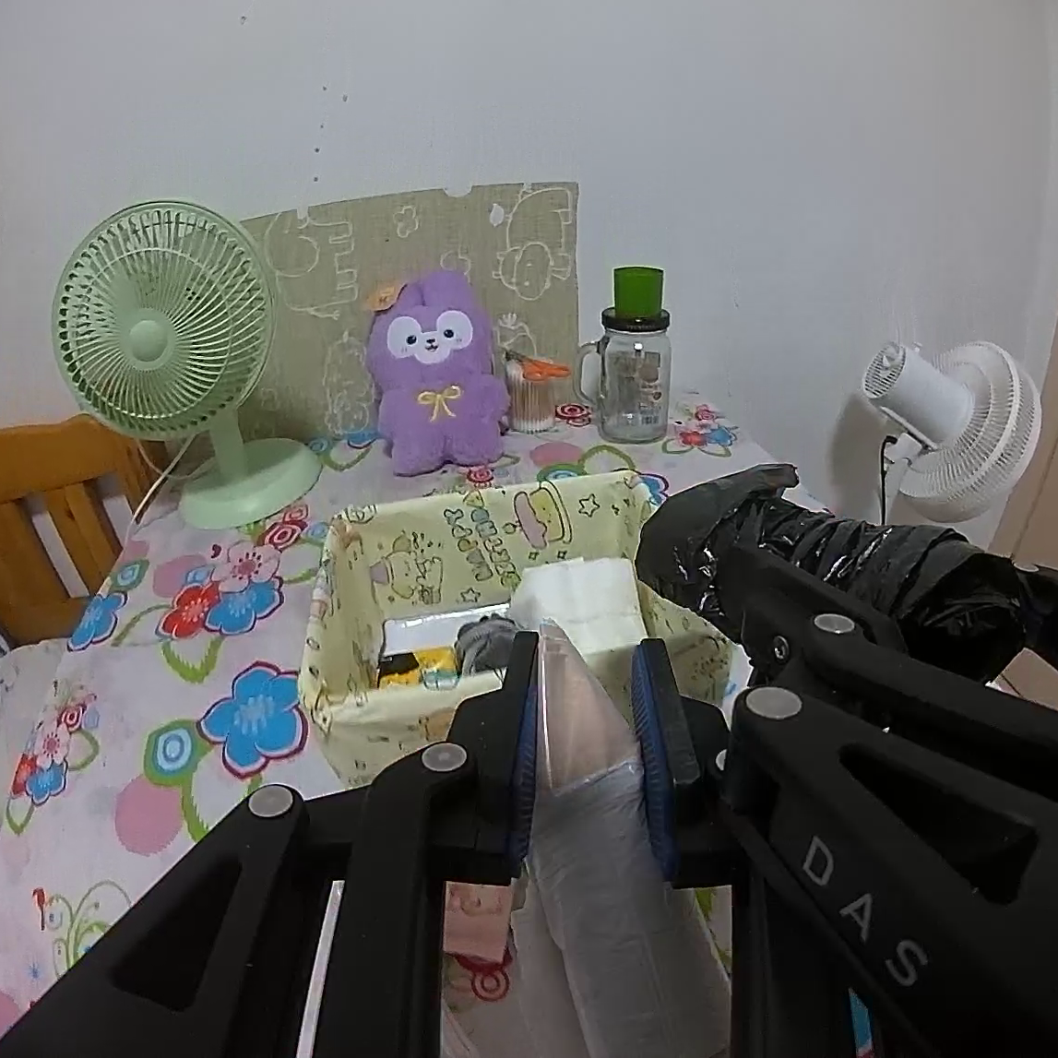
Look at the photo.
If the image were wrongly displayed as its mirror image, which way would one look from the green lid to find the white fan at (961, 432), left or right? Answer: left
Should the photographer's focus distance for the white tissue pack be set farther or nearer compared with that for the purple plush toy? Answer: nearer
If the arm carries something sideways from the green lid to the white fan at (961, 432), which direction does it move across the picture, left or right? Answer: right
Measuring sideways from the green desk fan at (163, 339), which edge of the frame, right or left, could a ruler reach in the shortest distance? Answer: left
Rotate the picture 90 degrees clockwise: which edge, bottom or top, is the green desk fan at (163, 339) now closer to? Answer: top
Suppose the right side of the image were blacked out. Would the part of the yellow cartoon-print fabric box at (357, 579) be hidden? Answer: no
